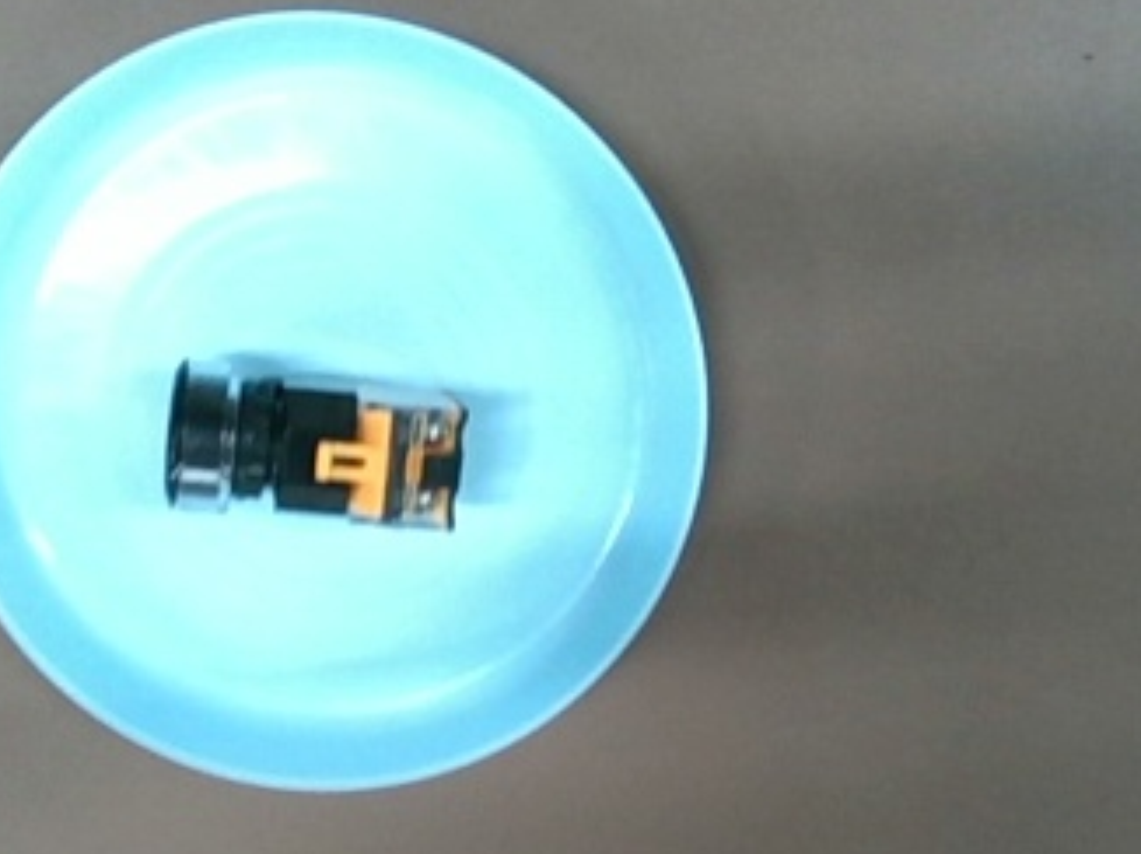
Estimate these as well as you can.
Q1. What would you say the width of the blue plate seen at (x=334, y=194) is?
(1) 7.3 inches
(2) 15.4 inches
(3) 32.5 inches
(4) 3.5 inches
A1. (1) 7.3 inches

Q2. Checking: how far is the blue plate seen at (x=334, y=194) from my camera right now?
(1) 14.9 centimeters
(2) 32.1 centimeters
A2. (2) 32.1 centimeters

